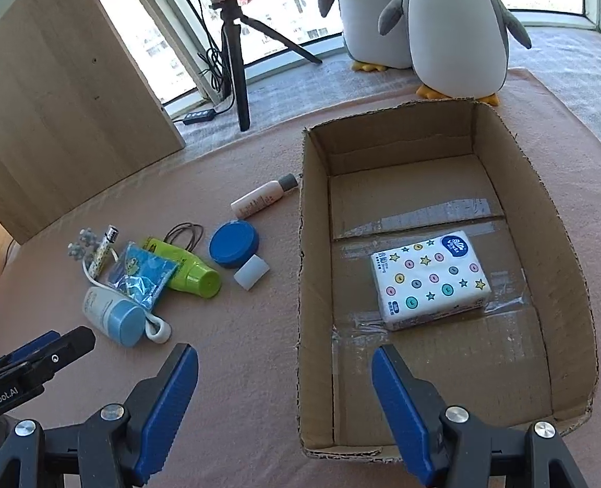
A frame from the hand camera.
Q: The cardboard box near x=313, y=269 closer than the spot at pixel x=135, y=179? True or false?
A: True.
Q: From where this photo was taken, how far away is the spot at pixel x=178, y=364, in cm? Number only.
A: 9.5
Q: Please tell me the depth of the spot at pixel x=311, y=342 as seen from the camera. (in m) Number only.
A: 0.185
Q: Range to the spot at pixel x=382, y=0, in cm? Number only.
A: 32.1
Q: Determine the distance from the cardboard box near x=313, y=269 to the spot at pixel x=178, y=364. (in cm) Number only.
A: 13.5
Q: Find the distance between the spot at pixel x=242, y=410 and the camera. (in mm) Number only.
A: 222
